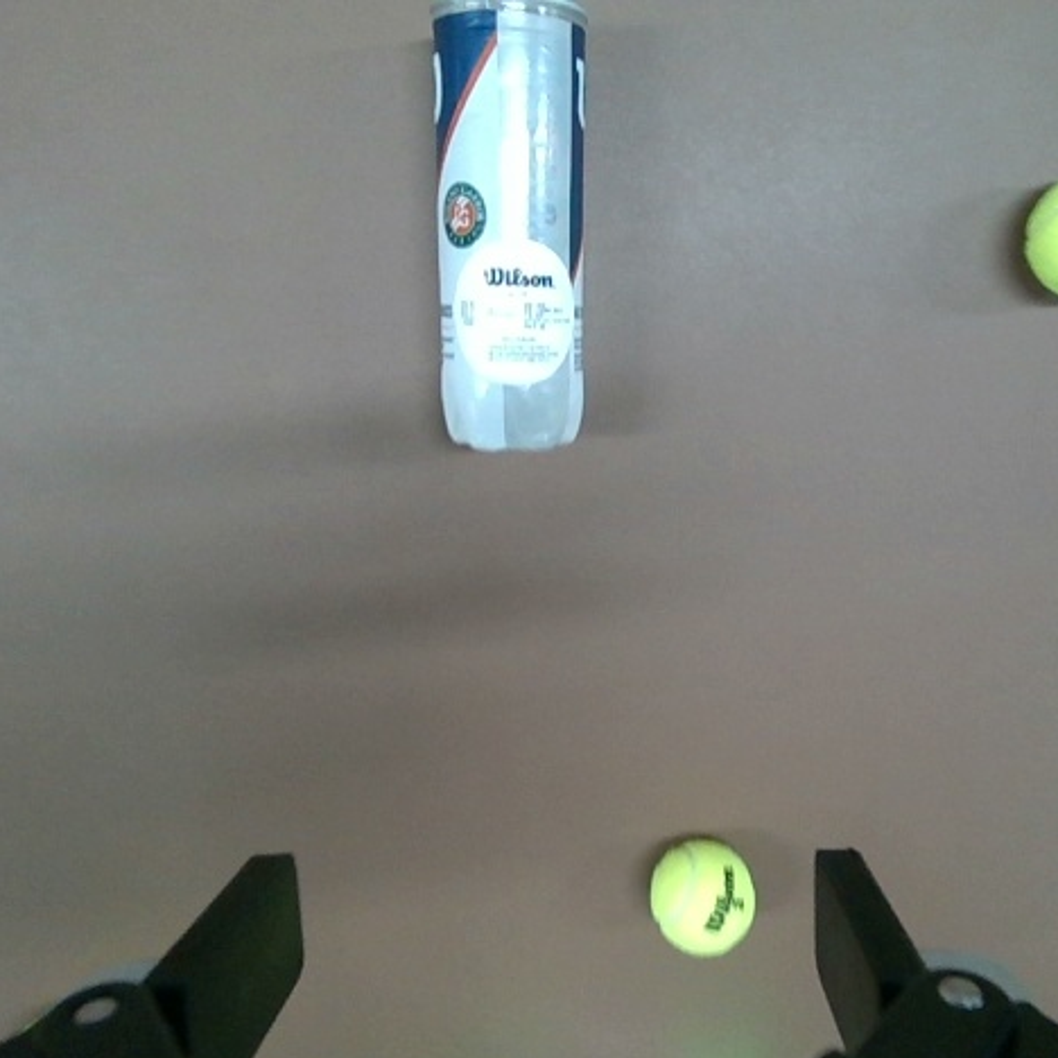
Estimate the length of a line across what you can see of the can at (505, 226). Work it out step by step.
True span ≈ 7.2 cm
Opposite edges: (437, 226), (582, 226)
Span in pixels = 582 - 437 = 145 px
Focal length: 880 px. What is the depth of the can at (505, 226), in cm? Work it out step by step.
Depth = focal length * true span / span in pixels = 880 * 7.2 / 145 = 43.7 cm
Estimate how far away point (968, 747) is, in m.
0.579
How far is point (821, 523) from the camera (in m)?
0.533
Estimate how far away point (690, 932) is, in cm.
55.2
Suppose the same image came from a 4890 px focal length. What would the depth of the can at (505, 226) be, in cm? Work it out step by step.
Depth = focal length * true span / span in pixels = 4890 * 7.2 / 145 = 242.8 cm
